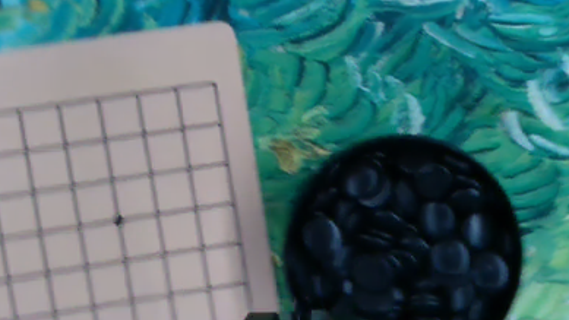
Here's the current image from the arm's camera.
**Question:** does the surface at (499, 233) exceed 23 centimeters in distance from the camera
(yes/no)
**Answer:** yes

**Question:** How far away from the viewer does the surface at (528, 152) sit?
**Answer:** approx. 39.9 centimeters

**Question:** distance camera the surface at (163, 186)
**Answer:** approx. 39.5 centimeters

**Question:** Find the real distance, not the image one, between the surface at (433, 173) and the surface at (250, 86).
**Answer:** approx. 11.9 centimeters

